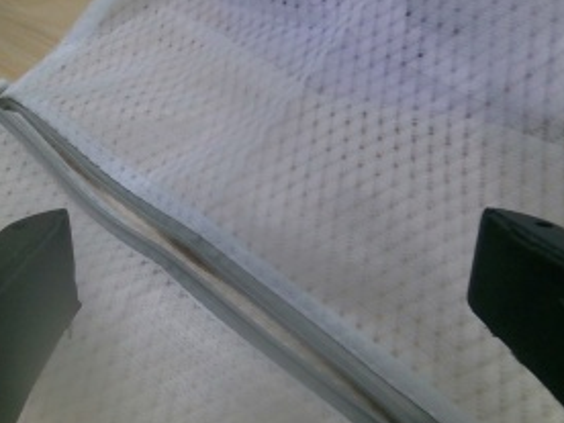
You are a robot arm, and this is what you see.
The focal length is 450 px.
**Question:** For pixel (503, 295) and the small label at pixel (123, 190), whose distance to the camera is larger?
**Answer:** No small label in view

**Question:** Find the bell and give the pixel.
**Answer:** Bell not found

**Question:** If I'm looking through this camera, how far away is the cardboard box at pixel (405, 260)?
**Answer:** Not in the image

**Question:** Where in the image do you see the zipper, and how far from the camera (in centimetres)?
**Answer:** (207, 266), 16.8 cm

